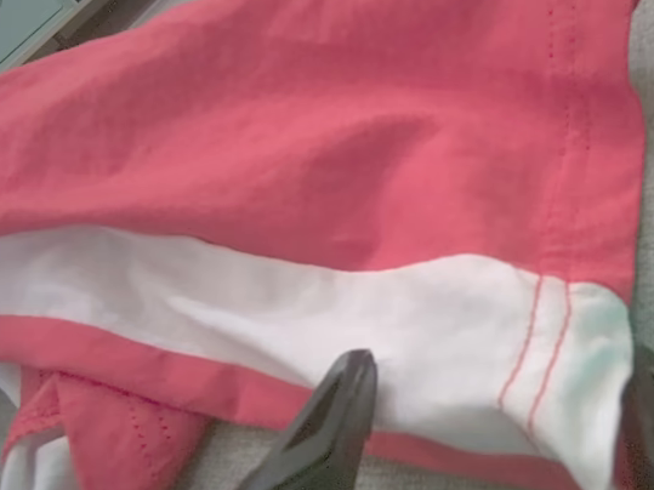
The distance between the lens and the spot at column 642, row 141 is 11.8 cm.
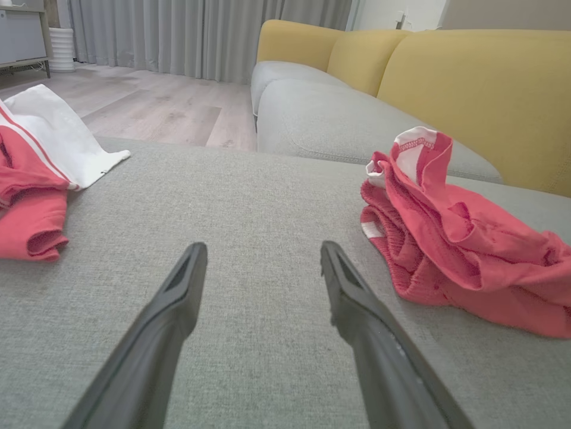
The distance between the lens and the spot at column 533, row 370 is 18.6 cm.
